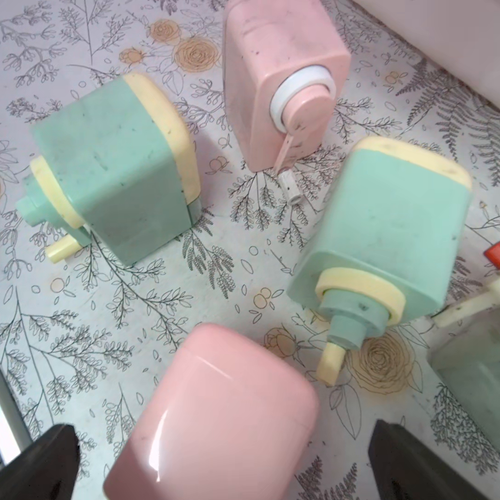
need to line up on the pale pink pencil sharpener at (x=198, y=478), how much each way About 1 cm left and 1 cm down.
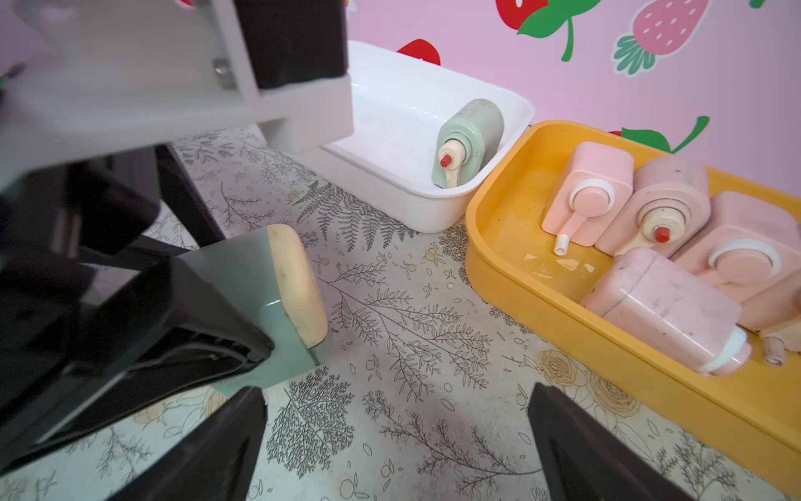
need to line up on the pink sharpener at (x=596, y=181), how much each way About 18 cm right and 2 cm up.
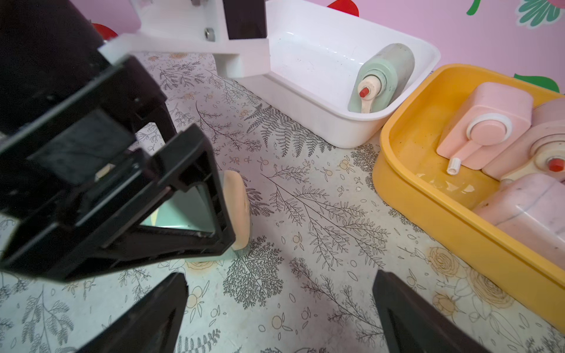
need to line up on the pink sharpener at (x=491, y=119), how much each way About 23 cm right and 4 cm up.
